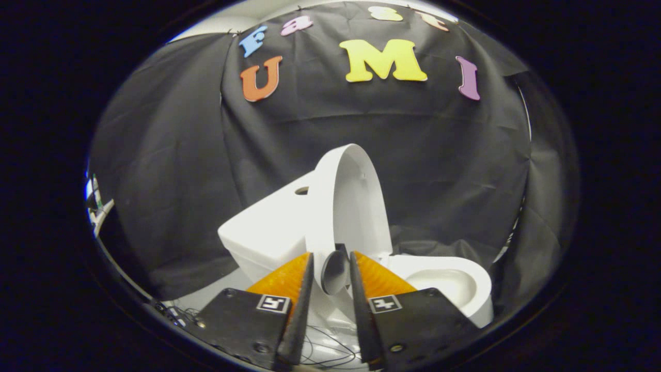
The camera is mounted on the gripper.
Of the point at (269, 84) and the point at (406, 249), the lower depth value goes to the point at (269, 84).
The range from the camera to the point at (445, 221) is 887 millimetres.
In camera coordinates, the point at (283, 83) has a depth of 773 millimetres.
The depth of the point at (225, 105) is 884 millimetres.
The point at (226, 162) lies at roughly 1063 millimetres from the camera.
The point at (271, 171) sits 1071 millimetres from the camera.
